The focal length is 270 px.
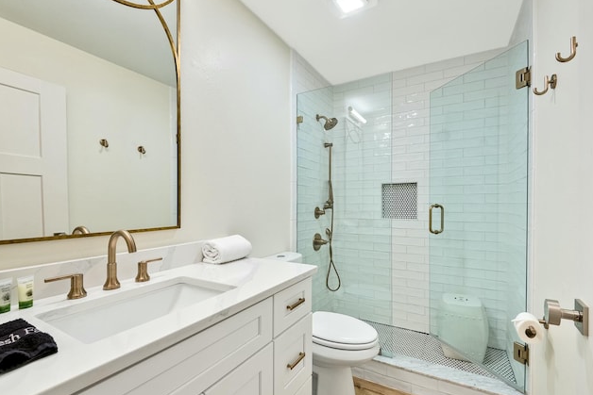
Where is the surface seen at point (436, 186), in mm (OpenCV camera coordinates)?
(1209, -97, 2353)

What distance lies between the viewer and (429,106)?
8.14 feet

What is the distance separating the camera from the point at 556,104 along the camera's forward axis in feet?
3.35

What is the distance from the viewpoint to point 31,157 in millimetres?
920

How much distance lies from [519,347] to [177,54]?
257 centimetres

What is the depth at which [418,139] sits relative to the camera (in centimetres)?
253

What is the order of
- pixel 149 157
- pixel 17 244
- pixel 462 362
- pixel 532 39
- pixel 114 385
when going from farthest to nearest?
1. pixel 462 362
2. pixel 532 39
3. pixel 149 157
4. pixel 17 244
5. pixel 114 385

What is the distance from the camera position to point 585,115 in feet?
2.11

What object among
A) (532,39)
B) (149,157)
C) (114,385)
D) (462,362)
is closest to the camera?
(114,385)

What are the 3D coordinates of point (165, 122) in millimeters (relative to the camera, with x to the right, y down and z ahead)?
(-634, -366, 1330)

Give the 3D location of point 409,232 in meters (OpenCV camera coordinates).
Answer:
(1.06, 0.33, 2.57)

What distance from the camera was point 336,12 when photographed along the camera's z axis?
1799 millimetres

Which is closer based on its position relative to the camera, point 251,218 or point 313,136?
point 251,218

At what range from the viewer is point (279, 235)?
84.0 inches

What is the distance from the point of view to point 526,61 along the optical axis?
1.63m

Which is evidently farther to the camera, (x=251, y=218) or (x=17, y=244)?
(x=251, y=218)

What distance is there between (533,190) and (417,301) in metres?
1.42

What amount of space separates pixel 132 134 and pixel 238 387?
1.10m

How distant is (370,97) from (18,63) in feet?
7.09

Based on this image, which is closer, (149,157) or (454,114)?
(149,157)

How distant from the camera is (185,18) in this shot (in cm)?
142

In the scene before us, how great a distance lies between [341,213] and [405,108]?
1.18 m

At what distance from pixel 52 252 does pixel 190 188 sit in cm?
61
